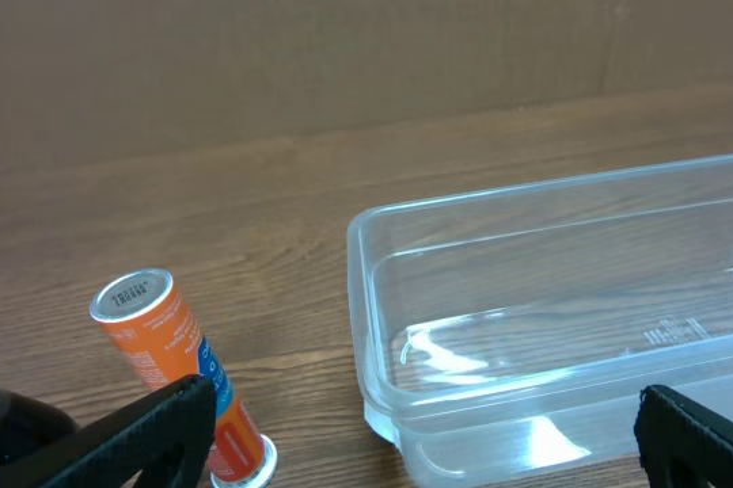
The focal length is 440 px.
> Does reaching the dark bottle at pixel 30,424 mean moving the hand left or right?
Left.
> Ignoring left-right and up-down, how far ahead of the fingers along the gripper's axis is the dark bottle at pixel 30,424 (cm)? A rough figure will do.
7 cm.
